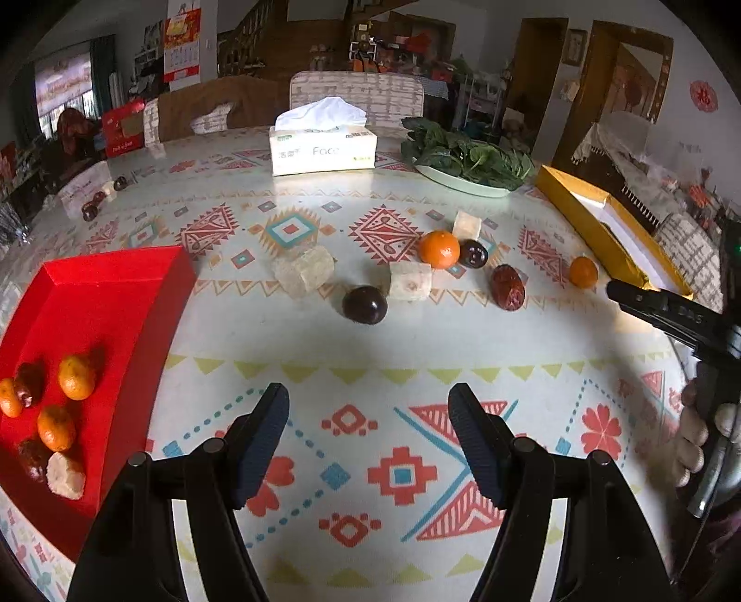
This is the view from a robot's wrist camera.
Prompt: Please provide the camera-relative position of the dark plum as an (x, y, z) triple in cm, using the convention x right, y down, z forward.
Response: (-0.3, -0.5, 17.9)

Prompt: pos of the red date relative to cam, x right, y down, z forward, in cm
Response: (11.0, -1.9, 20.5)

